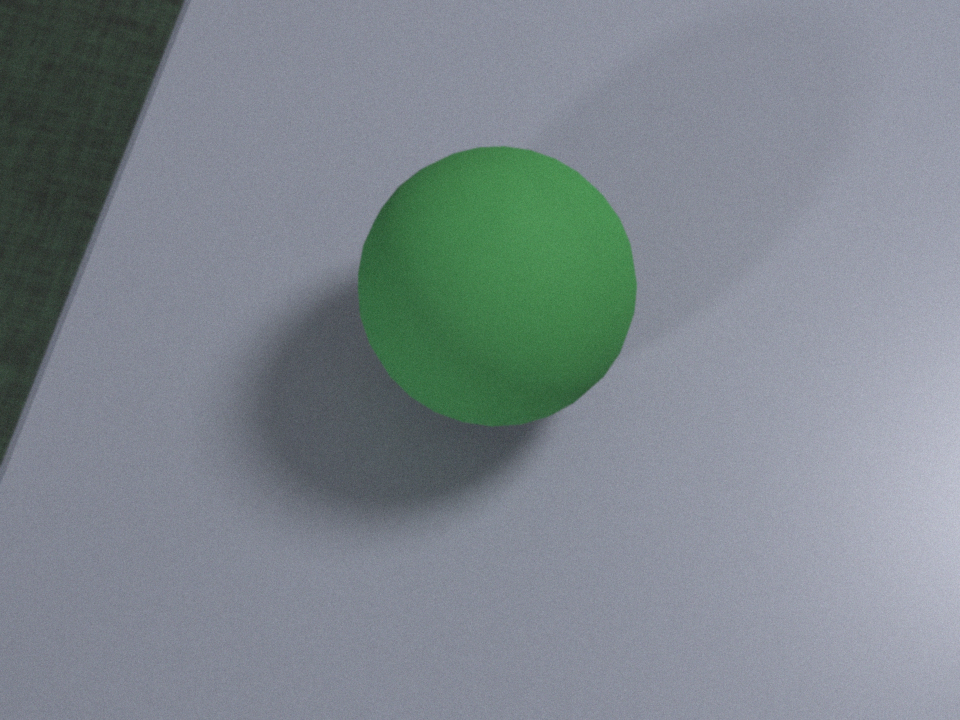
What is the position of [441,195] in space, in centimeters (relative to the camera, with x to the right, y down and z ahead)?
(-0.7, -3.2, 33.3)

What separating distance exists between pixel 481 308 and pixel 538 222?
0.065ft

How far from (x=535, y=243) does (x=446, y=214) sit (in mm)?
18

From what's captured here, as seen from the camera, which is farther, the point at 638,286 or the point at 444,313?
the point at 638,286

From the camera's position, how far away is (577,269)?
1.083 feet

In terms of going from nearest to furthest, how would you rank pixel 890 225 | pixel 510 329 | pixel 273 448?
pixel 510 329, pixel 273 448, pixel 890 225

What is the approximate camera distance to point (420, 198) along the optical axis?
1.103ft

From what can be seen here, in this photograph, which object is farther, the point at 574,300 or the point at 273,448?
the point at 273,448

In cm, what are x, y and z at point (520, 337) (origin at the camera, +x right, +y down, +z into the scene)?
(0.8, -0.4, 32.8)

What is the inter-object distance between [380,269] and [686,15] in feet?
0.42

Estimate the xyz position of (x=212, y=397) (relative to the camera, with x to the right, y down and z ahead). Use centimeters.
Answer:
(-5.7, 0.8, 37.0)

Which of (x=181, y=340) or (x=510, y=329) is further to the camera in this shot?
(x=181, y=340)

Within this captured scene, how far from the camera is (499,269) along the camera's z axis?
326mm

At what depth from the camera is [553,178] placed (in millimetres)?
337

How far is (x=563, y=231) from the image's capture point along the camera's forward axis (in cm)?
33.0

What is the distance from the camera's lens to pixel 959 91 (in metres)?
0.42

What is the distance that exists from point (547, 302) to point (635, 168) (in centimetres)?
8.5

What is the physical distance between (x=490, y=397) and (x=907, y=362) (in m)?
0.10

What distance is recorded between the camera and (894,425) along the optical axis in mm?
378

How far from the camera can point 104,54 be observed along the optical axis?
1.46 meters

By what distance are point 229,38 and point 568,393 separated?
0.13 metres

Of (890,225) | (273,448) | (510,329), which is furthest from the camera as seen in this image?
(890,225)

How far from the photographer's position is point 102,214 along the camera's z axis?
0.39 metres
